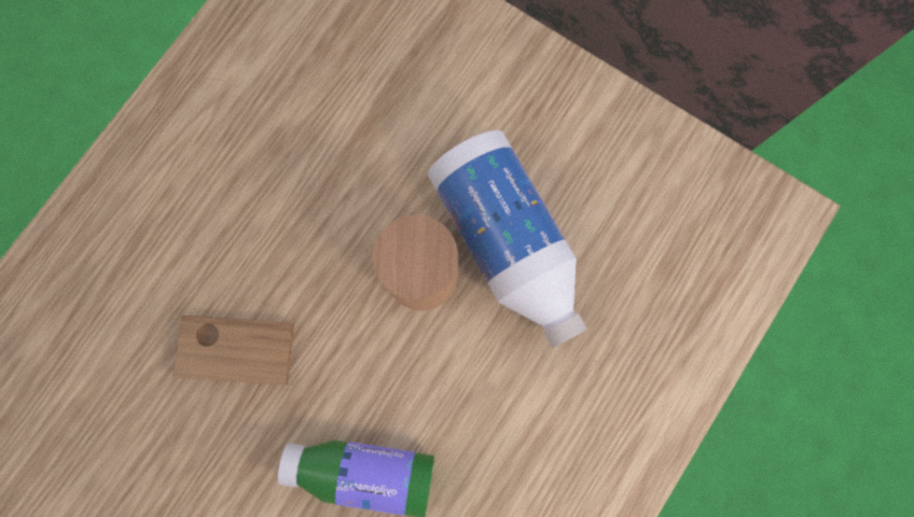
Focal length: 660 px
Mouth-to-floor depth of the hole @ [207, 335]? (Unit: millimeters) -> 9
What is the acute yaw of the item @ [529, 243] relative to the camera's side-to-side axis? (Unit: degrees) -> 62
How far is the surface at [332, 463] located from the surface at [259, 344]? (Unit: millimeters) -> 114
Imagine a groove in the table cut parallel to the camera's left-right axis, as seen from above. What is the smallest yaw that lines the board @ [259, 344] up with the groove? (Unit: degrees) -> 4
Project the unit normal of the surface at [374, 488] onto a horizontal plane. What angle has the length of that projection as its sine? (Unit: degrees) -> 9
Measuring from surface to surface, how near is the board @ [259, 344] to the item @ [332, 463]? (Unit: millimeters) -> 45
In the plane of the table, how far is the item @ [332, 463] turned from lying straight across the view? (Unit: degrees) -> 9
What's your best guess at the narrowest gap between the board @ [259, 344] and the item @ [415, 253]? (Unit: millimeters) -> 81
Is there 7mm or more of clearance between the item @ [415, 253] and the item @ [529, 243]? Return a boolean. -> True
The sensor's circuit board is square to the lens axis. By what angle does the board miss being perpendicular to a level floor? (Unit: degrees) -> 80
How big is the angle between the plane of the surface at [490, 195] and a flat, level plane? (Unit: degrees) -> 7
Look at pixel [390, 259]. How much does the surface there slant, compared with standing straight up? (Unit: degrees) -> 90
